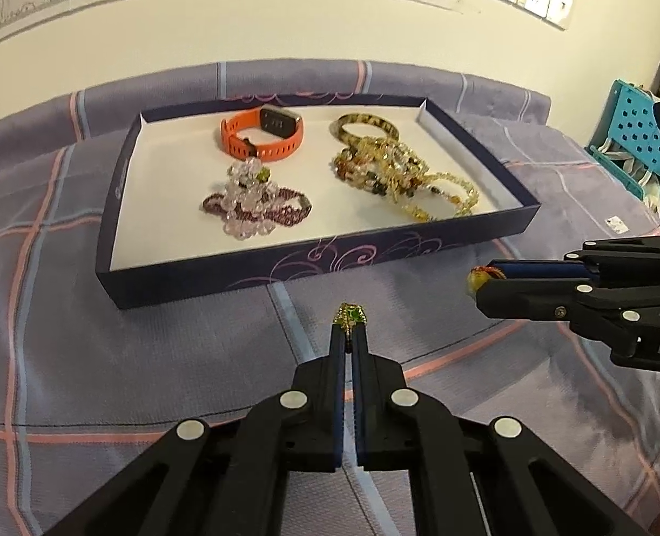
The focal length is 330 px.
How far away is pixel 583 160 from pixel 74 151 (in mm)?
632

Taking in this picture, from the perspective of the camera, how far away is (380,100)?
306 millimetres

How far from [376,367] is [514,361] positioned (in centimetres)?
11.6

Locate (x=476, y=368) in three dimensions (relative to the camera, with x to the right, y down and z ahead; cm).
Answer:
(7.7, 5.5, 16.0)

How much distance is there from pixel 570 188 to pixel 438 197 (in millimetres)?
205

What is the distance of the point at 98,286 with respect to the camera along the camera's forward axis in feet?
0.521

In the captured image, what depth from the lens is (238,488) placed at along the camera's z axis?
51mm

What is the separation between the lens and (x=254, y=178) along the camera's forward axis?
21.9 cm

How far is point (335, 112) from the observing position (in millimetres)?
299

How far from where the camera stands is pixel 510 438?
0.200 ft

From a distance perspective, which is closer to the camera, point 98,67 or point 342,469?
point 342,469

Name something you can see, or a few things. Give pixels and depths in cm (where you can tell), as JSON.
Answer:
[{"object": "dark blue tray", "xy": [256, 274], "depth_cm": 16.9}, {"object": "orange watch", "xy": [261, 136]}, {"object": "mottled bangle", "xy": [369, 126]}, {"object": "blue perforated crate", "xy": [634, 139]}, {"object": "purple plaid bedspread", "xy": [45, 333]}]

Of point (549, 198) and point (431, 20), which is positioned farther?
point (431, 20)

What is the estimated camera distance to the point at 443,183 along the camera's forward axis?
0.867ft

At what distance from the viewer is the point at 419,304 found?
18.4 centimetres

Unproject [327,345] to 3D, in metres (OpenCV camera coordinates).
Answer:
(-0.002, 0.038, 0.162)

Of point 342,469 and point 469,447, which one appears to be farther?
point 342,469

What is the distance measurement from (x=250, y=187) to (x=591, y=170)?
0.456 m
